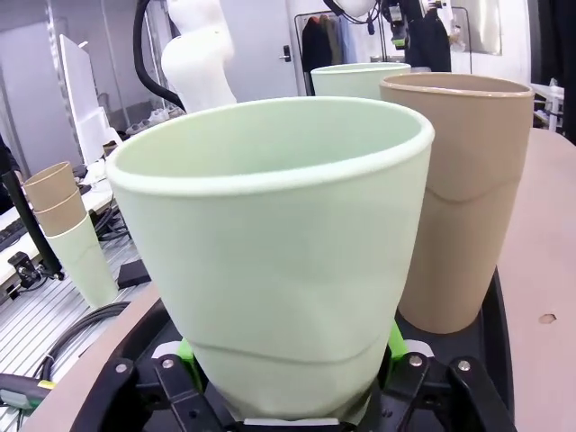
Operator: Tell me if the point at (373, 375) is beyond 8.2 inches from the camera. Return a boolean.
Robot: false
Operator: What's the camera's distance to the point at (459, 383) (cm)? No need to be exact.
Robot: approximately 8 centimeters
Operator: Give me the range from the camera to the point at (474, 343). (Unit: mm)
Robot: approximately 184 millimeters
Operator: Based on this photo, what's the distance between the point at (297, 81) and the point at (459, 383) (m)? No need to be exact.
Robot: approximately 4.07 meters
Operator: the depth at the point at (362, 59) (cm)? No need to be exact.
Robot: approximately 333 centimeters
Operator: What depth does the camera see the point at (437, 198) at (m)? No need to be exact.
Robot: approximately 0.15 meters
